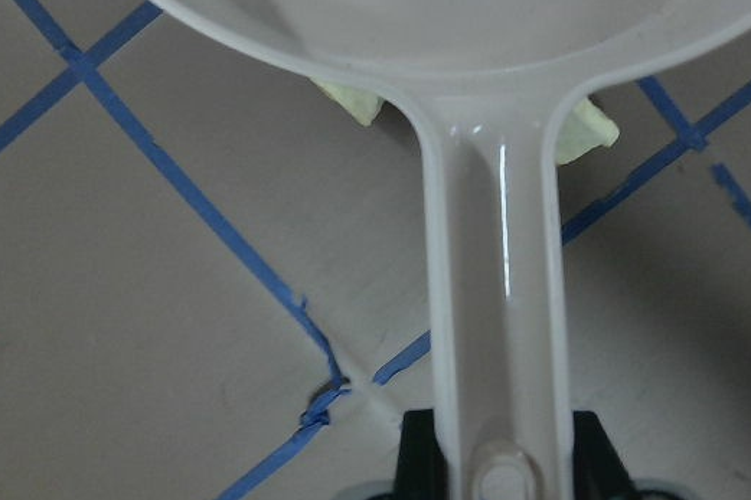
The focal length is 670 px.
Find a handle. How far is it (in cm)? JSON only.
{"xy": [503, 414], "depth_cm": 14.7}
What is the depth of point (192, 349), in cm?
38.9
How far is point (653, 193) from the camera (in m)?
0.387
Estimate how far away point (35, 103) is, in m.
0.363
